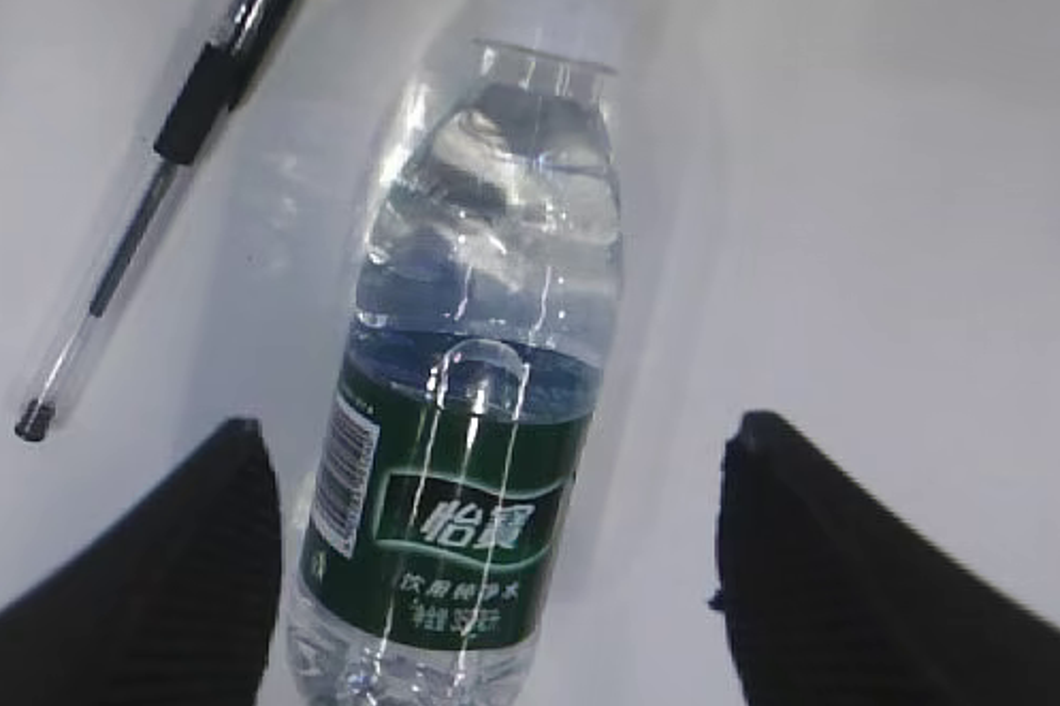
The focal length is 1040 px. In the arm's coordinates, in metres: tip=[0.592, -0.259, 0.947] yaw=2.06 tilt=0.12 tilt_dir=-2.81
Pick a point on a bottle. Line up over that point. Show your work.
Bottle: pixel (489, 276)
Where the gripper would land: (476, 201)
Offset right in the picture ≈ 0.002 m
Offset up in the picture ≈ -0.015 m
Picture right, in the arm's axes = (cos(yaw), sin(yaw)) = (cos(2.06), sin(2.06)) = (-0.470, 0.883)
Picture up, in the arm's axes = (-sin(yaw), cos(yaw)) = (-0.883, -0.470)
Move = offset right · picture right + offset up · picture up = 0.002 · (-0.470, 0.883) + (-0.015) · (-0.883, -0.470) = (0.012, 0.009) m
Goal = tip + move = (0.592, -0.259) + (0.012, 0.009) = (0.604, -0.250) m
Length of the move = √(0.012² + 0.009²) = 0.015 m
Already lined up (within 0.02 m)? 0.015 < 0.02, so yes
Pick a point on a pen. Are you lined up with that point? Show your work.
Pen: pixel (233, 52)
Where the gripper would land: (476, 201)
Offset right in the picture ≈ -0.057 m
Offset up in the picture ≈ 0.025 m
Picture right, in the arm's axes = (cos(yaw), sin(yaw)) = (cos(2.06), sin(2.06)) = (-0.470, 0.883)
Picture up, in the arm's axes = (-sin(yaw), cos(yaw)) = (-0.883, -0.470)
Move = offset right · picture right + offset up · picture up = -0.057 · (-0.470, 0.883) + 0.025 · (-0.883, -0.470) = (0.005, -0.062) m
Goal = tip + move = (0.592, -0.259) + (0.005, -0.062) = (0.597, -0.321) m
Length of the move = √(0.005² + (-0.062)²) = 0.062 m
Lined up (within 0.02 m)? 0.062 ≥ 0.02, so no
